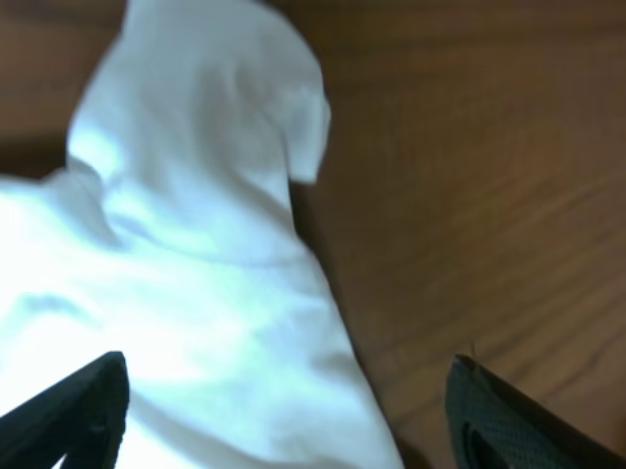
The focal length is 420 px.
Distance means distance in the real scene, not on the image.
need distance pixel [519, 339] to pixel [158, 132]
A rough figure will do.
21 centimetres
I want to know how far pixel [193, 228] is from the camera. A rough figure will do.
It's 18 centimetres away.
Which one is deeper in the image, pixel [273, 443] or pixel [158, 132]?
It would be pixel [273, 443].
